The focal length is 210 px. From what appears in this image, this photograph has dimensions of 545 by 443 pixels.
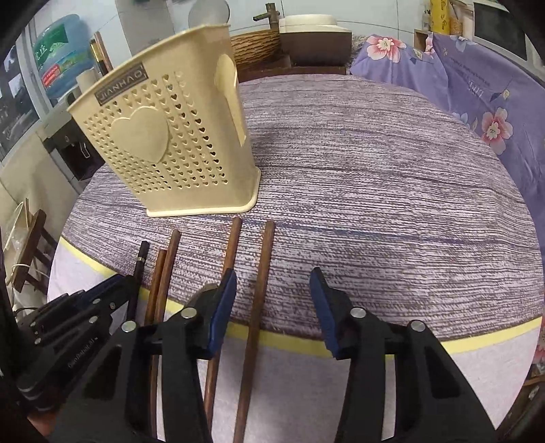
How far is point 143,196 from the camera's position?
0.612 feet

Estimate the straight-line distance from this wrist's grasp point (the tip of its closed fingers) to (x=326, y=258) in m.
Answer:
0.044

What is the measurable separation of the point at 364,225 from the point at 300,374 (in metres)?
0.123

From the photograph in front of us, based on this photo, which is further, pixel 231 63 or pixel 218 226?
pixel 218 226

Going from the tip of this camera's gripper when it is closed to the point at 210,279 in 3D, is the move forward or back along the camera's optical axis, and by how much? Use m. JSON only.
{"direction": "forward", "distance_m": 0.026}

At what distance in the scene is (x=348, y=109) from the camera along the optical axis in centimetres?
28.5

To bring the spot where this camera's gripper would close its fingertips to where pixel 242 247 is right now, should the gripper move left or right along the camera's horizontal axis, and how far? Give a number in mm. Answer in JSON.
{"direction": "left", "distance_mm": 26}

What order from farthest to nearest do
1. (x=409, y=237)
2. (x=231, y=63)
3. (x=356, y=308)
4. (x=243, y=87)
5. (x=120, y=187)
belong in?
(x=243, y=87), (x=120, y=187), (x=409, y=237), (x=231, y=63), (x=356, y=308)

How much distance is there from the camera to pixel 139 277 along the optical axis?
0.161 m

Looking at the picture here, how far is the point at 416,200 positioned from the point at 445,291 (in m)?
0.090

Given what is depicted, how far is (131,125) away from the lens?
113 mm

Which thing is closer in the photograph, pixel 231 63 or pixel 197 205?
pixel 231 63

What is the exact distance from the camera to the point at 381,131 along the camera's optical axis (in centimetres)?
23.9

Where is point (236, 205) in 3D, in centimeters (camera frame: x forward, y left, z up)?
(18.8, 3.3, 1.3)

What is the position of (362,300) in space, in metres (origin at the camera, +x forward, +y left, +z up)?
(0.127, -0.061, -0.055)

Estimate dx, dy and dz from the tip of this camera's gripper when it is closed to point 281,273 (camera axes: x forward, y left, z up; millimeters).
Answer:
(21, -5, -3)

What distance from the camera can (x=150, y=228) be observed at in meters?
0.199

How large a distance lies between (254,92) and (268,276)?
15.73 inches

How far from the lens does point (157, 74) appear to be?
0.281 feet

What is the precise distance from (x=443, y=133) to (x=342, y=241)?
263mm

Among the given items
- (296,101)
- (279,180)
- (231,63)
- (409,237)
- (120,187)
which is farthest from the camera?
(296,101)

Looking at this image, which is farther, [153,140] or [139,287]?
[139,287]

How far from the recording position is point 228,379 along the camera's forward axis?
0.350ft

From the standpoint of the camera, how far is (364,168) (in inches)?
7.88

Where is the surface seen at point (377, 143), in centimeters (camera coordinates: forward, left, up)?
(22.2, -12.8, 9.3)

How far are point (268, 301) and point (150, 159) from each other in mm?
142

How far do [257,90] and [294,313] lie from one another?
1.452 ft
